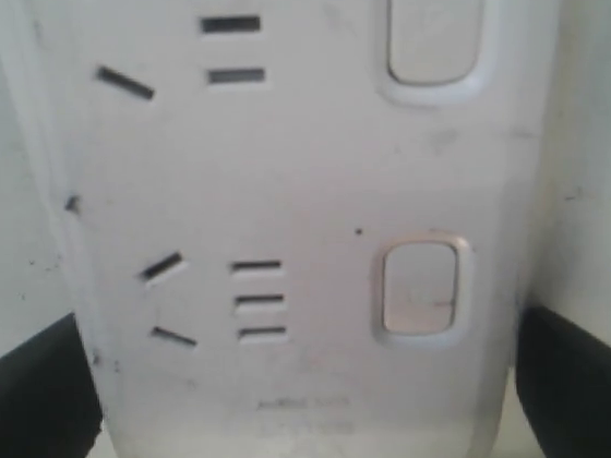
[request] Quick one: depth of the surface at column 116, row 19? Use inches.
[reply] 2.5 inches
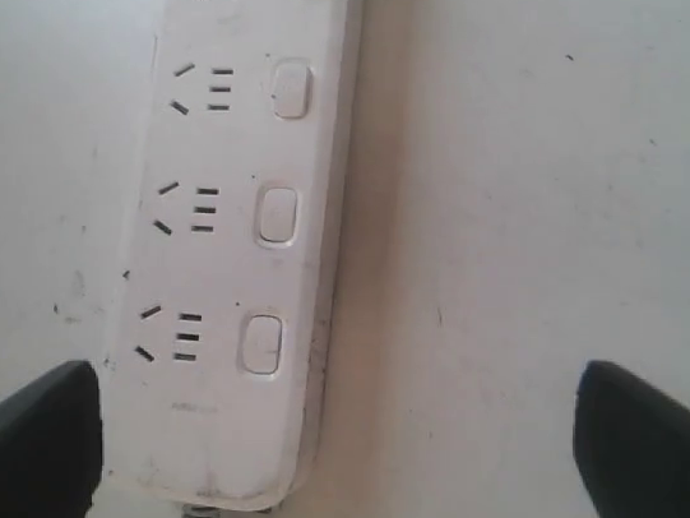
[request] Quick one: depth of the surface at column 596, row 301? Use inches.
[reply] 8.0 inches
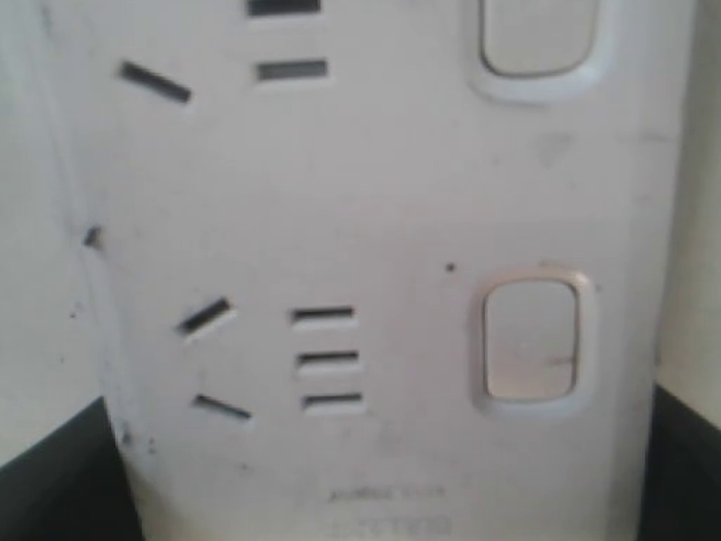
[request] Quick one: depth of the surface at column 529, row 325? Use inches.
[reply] 2.7 inches
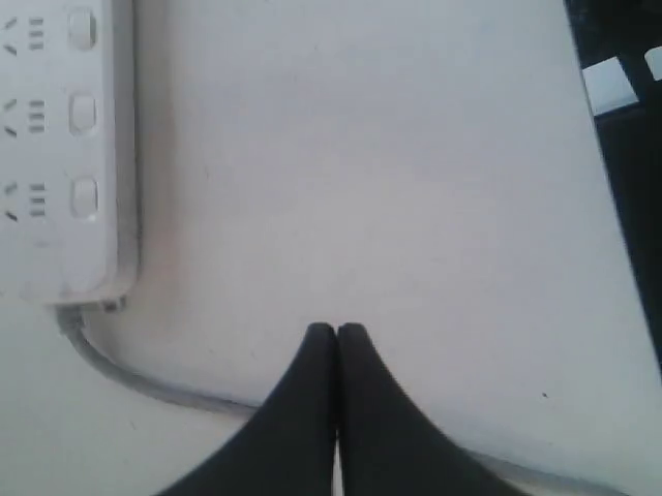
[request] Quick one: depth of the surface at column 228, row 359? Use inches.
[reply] 10.6 inches
